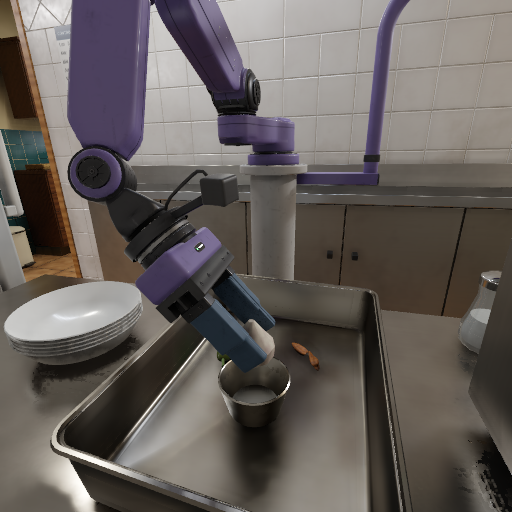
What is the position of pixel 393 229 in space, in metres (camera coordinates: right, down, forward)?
(0.544, -0.105, 1.162)

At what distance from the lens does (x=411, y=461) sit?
27.7cm

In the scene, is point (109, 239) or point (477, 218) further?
point (109, 239)

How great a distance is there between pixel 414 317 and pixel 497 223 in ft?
2.77

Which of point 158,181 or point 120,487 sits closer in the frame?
point 120,487

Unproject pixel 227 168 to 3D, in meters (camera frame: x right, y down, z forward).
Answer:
(-0.150, -0.460, 1.542)

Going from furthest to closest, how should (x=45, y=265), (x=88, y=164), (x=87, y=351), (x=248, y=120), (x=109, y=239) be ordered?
(x=45, y=265)
(x=109, y=239)
(x=248, y=120)
(x=87, y=351)
(x=88, y=164)

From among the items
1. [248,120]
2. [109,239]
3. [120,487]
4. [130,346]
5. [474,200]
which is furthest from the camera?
[109,239]

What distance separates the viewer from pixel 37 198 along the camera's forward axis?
116.21 inches

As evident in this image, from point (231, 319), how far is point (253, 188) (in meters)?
0.50

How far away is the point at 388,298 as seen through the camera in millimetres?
1258

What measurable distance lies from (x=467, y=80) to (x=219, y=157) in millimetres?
1127

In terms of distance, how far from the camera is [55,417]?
331 millimetres

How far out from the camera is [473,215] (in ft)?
3.53

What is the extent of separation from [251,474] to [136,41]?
1.322ft

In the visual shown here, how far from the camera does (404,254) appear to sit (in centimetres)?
118.2

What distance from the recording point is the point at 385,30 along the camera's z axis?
23.43 inches

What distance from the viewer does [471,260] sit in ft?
3.70

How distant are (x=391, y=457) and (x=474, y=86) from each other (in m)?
1.51

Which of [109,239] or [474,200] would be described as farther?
[109,239]

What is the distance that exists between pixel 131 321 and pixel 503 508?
44.1 centimetres

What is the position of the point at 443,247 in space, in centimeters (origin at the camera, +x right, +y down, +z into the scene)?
(72.6, -3.3, 113.7)

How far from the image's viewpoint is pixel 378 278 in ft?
4.07
